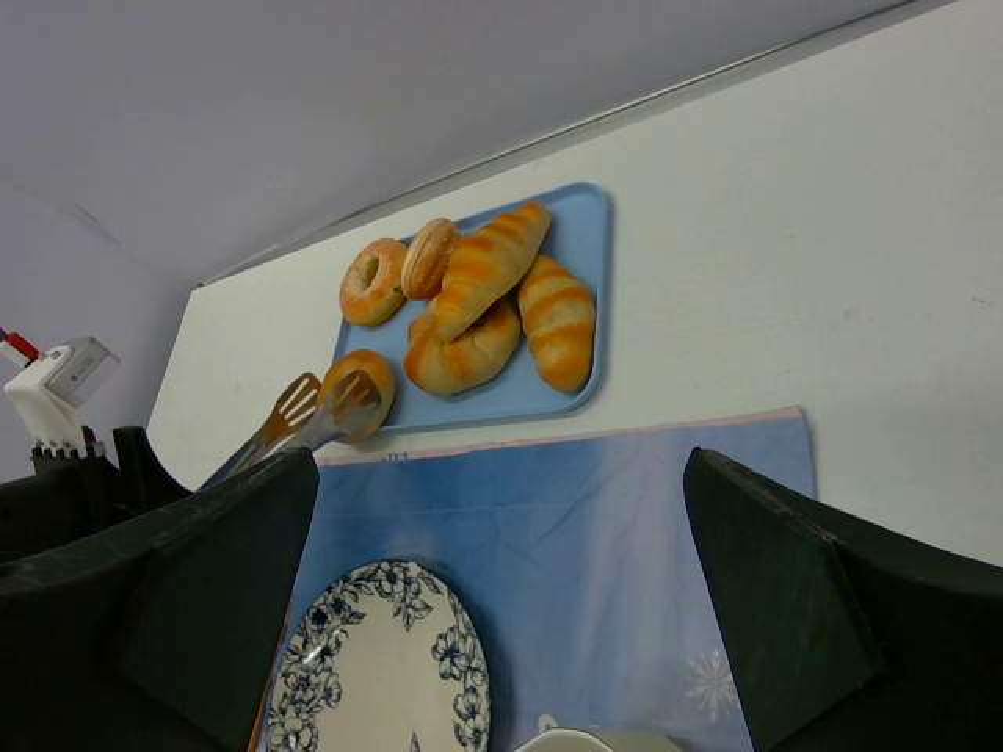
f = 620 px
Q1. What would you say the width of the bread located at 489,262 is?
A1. approx. 0.057 m

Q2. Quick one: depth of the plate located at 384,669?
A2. approx. 0.470 m

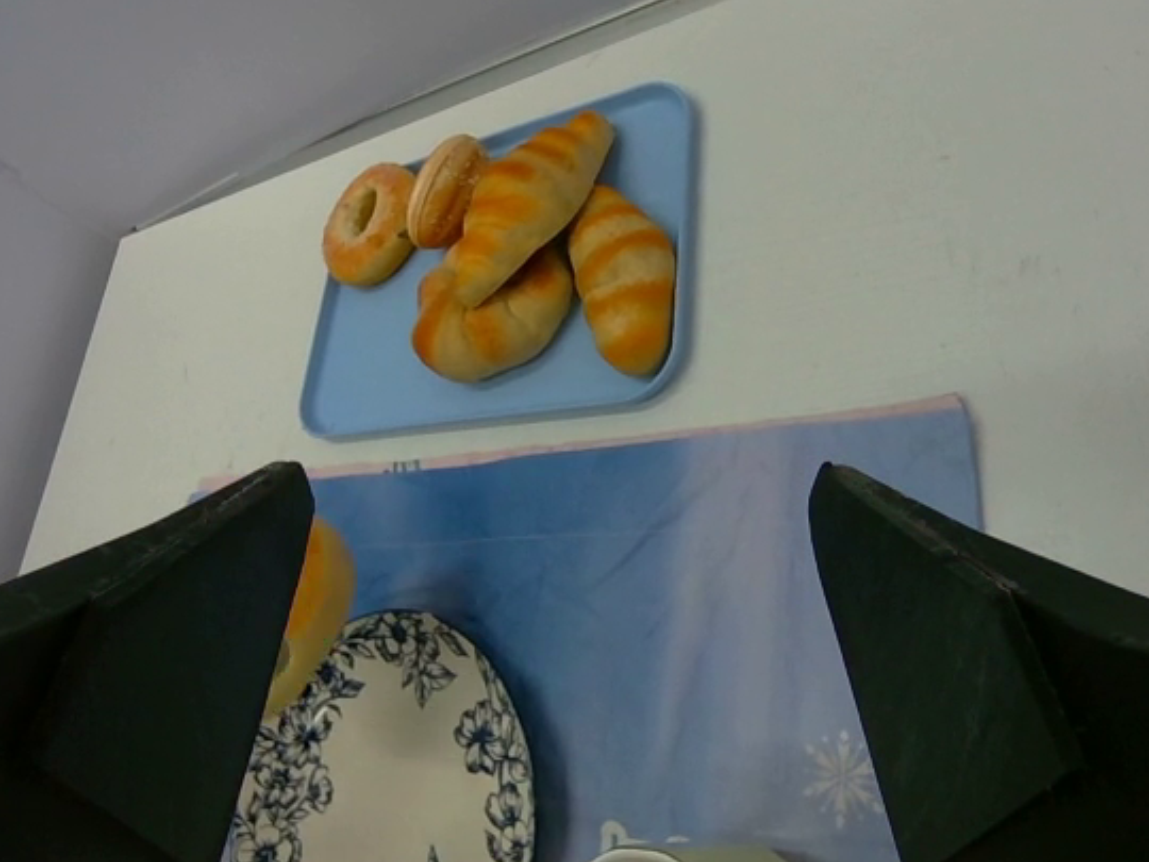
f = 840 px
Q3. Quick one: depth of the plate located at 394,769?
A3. approx. 0.460 m

